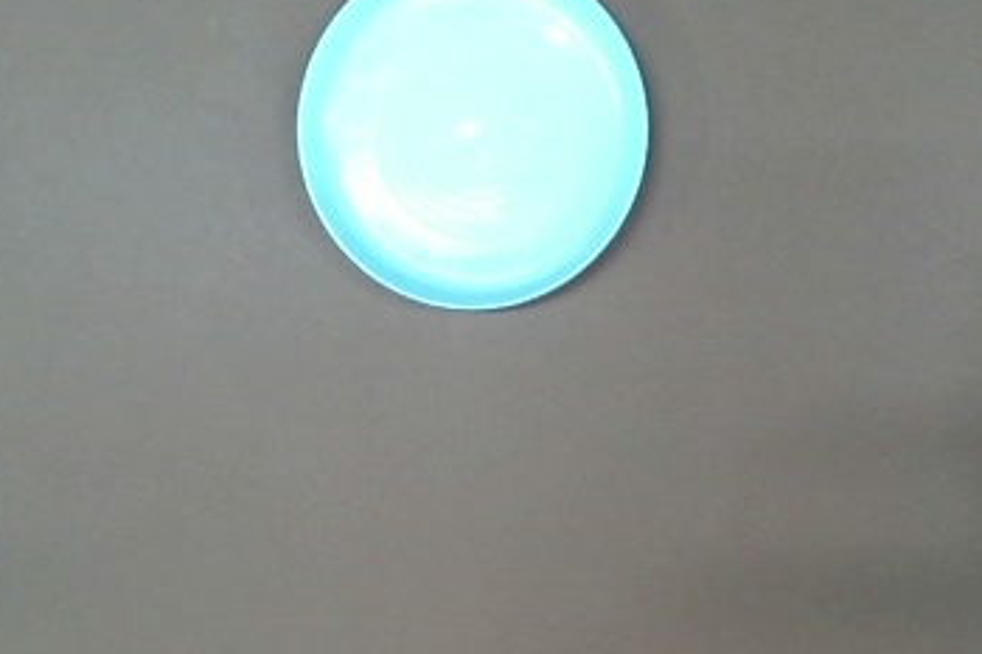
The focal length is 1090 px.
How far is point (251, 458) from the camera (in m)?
0.619
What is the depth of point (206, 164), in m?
0.597
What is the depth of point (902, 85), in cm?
57.3
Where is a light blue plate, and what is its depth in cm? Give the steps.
Location: (472, 122)
Edge pixels: (298, 127), (646, 127)
Apparent size = 646 - 298 = 348 px
Physical size ~ 18.5 cm
Depth = focal length * physical size / apparent size = 1090 * 18.5 / 348 = 57.9 cm
